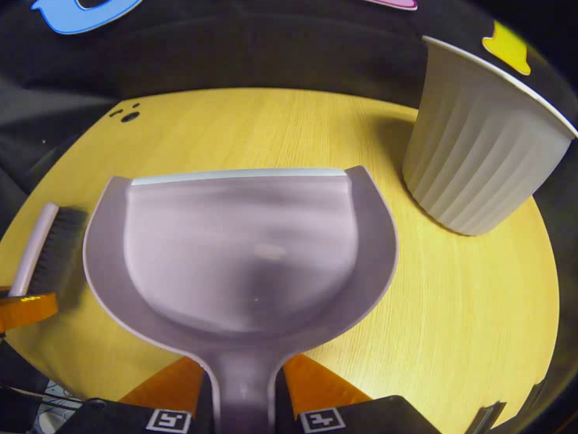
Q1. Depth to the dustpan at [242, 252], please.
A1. 16.8 cm

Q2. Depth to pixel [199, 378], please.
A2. 8.7 cm

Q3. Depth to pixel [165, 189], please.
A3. 17.2 cm

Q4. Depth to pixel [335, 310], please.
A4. 14.2 cm

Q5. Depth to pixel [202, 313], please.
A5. 14.3 cm

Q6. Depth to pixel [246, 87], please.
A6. 46.0 cm

